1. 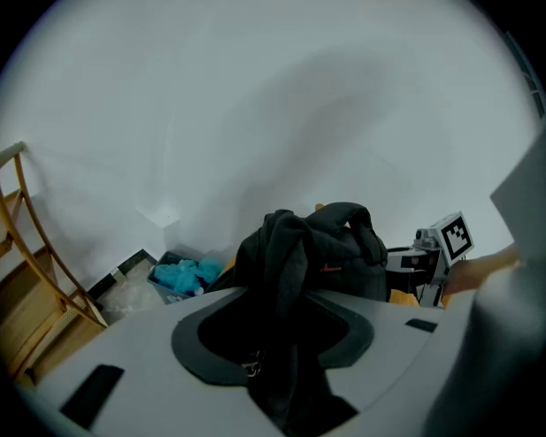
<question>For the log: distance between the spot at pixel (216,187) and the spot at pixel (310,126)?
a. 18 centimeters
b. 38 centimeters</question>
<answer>b</answer>
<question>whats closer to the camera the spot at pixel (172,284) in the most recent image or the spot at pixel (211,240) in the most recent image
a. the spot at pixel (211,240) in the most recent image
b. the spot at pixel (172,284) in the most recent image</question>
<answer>b</answer>
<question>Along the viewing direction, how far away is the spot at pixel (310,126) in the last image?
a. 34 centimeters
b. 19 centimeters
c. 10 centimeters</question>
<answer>a</answer>
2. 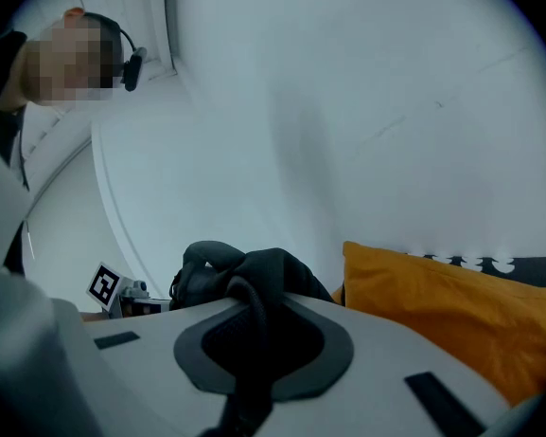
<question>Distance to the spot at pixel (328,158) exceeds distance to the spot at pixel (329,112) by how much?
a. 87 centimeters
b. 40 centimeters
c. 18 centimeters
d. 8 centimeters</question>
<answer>d</answer>
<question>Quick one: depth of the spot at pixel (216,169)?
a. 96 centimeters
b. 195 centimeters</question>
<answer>a</answer>
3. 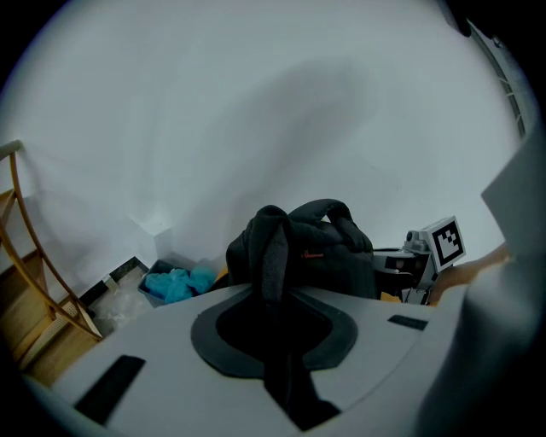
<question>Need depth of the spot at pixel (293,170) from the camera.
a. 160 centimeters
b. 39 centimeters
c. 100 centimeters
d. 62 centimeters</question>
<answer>b</answer>
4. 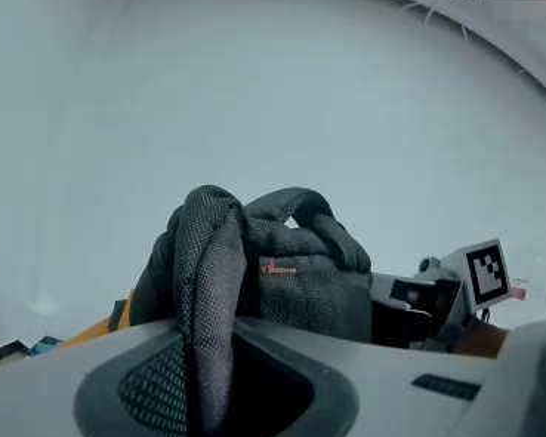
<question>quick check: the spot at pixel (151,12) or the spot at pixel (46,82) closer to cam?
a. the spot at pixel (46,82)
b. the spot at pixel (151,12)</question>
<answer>a</answer>
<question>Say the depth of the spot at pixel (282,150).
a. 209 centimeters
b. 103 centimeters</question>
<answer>b</answer>
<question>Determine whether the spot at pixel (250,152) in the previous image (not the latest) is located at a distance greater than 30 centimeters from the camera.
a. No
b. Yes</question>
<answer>b</answer>
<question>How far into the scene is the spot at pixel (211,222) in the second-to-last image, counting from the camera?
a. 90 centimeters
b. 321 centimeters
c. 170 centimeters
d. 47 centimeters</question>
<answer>d</answer>
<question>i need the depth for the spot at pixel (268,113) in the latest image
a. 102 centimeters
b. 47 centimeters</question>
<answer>a</answer>
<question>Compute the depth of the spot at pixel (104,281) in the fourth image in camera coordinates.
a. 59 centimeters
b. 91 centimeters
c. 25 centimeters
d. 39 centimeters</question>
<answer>b</answer>
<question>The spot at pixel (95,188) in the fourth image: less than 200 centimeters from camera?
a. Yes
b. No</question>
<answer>a</answer>
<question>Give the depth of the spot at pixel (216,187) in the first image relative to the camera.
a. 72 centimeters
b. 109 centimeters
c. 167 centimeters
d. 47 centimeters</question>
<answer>d</answer>
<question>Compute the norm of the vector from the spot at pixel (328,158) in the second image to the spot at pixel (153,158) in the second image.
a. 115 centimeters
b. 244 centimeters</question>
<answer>a</answer>
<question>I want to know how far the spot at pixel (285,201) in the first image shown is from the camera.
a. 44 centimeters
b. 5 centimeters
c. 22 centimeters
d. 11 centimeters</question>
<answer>a</answer>
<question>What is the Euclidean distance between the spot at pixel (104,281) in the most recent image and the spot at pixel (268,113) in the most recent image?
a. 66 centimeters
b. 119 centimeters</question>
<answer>b</answer>
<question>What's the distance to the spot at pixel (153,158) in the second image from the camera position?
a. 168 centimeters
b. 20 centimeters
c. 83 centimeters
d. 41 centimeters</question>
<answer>c</answer>
